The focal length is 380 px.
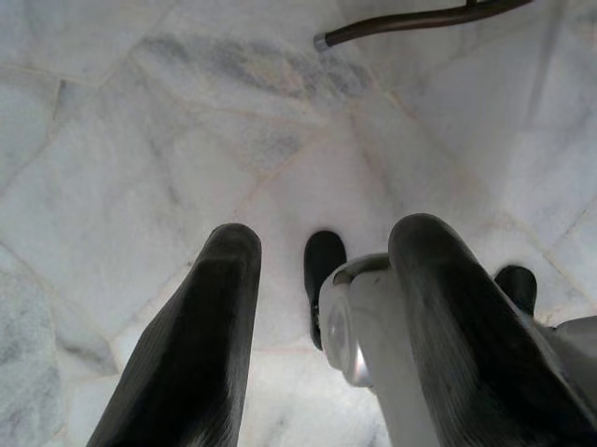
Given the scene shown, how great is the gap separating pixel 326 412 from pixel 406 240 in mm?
629

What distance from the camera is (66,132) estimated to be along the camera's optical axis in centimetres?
65.3

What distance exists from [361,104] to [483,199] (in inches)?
10.37

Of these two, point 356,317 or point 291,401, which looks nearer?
point 356,317

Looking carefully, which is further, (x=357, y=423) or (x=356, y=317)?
(x=357, y=423)

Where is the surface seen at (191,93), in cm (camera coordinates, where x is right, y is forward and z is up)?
(-18.7, 64.3, 21.8)

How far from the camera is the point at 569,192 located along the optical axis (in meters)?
0.643

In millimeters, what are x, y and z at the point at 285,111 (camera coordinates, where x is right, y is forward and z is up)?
(-27, 640, 187)

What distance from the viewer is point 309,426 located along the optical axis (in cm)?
63.7

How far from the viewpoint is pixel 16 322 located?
651 millimetres

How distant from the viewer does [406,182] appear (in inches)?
24.83

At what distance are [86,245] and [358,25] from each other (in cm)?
58.3

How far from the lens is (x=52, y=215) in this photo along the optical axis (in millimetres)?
649

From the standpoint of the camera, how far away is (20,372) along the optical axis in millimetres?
652

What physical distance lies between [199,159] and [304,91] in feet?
0.695

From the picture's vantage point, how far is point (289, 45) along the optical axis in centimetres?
63.9

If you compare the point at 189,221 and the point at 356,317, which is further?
the point at 189,221

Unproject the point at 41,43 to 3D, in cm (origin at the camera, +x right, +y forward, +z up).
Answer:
(-45.5, 66.1, 31.3)

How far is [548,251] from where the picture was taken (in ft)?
2.101

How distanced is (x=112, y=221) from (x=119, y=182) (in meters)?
0.066

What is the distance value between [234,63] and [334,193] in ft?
0.917
